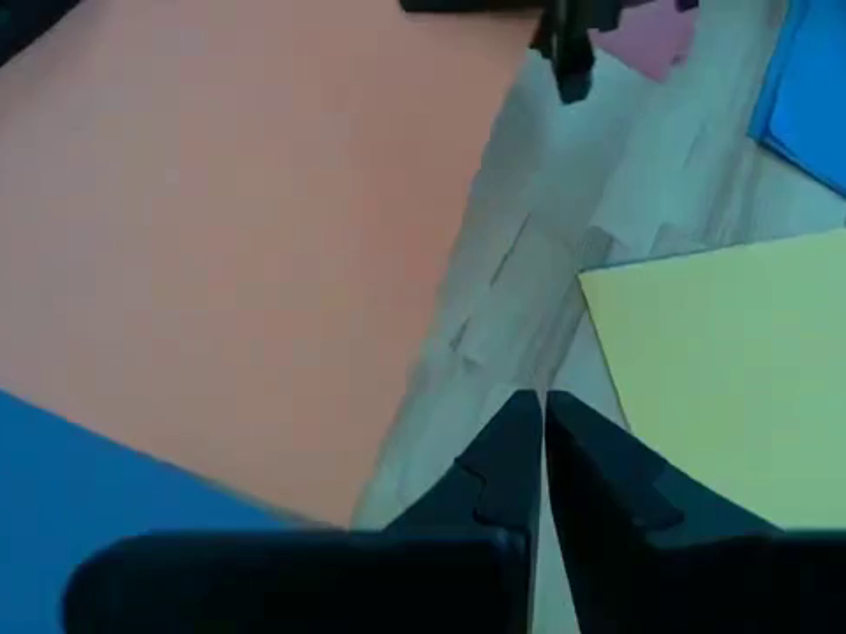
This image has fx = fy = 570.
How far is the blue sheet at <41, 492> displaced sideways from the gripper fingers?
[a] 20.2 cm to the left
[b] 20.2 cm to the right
[a] 20.2 cm to the left
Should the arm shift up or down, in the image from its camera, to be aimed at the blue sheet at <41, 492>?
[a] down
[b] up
[a] down
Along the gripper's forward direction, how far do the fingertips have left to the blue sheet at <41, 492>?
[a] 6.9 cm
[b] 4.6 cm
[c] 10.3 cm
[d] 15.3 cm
[c] 10.3 cm
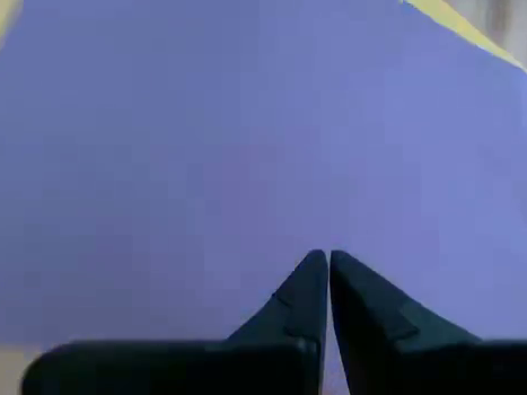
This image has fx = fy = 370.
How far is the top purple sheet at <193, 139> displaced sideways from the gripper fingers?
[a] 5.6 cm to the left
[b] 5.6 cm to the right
[a] 5.6 cm to the left
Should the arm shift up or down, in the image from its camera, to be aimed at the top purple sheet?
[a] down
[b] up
[b] up
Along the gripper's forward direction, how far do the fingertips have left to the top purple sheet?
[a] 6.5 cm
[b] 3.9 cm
[a] 6.5 cm
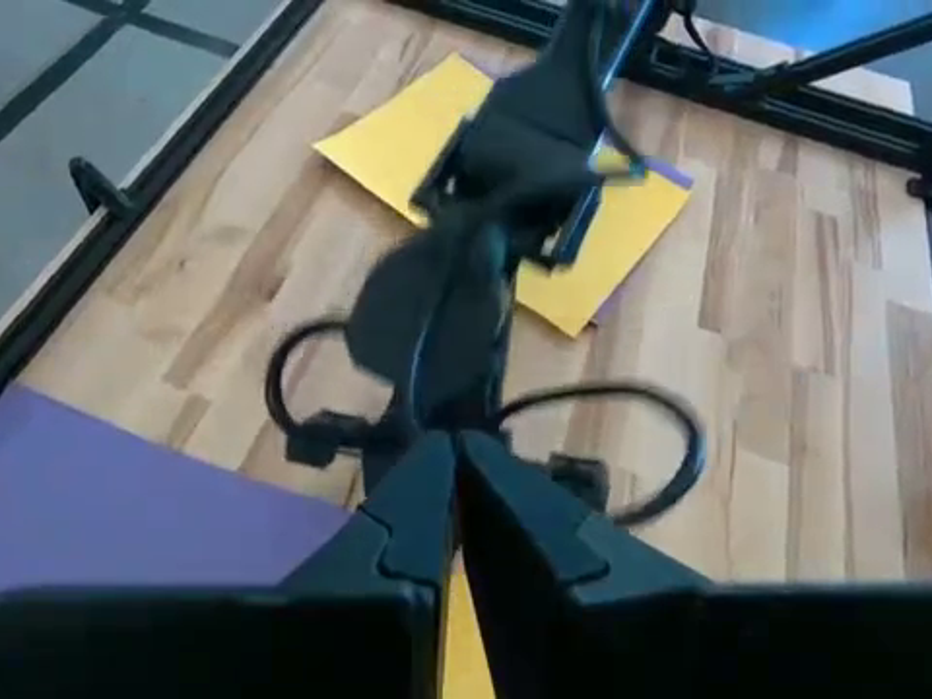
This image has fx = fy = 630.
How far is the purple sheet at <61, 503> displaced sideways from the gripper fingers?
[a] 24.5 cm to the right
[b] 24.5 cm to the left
[b] 24.5 cm to the left
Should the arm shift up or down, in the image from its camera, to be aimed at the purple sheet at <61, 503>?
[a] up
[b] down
[b] down
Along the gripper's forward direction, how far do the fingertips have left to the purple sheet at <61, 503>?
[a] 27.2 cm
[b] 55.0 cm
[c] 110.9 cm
[a] 27.2 cm
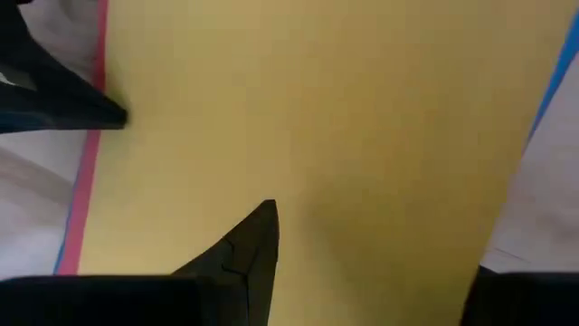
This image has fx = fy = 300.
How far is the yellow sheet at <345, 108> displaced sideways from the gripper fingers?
1.6 cm to the right.
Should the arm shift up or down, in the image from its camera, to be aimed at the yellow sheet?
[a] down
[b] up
[b] up
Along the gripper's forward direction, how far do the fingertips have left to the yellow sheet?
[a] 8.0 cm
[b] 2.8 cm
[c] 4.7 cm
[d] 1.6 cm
[c] 4.7 cm
